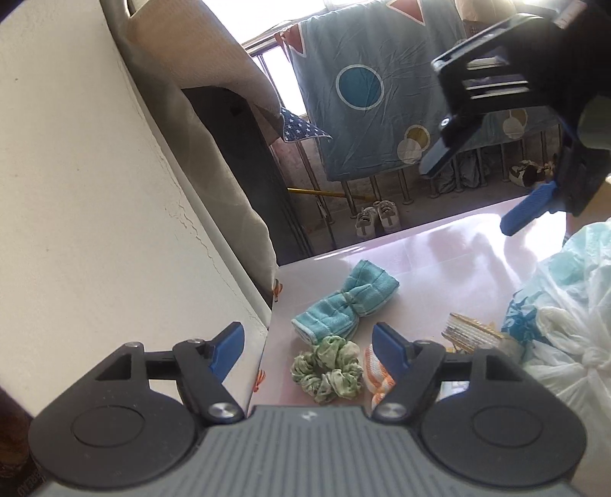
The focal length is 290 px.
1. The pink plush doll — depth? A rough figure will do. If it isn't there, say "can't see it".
can't see it
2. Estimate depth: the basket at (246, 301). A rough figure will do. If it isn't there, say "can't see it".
can't see it
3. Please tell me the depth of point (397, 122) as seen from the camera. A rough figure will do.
116 cm.
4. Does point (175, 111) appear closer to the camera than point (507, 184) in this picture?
Yes.
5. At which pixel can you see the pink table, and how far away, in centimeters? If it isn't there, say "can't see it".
(438, 260), 39 cm
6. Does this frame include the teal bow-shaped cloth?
Yes.
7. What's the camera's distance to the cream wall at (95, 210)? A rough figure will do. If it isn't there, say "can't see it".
20 cm.
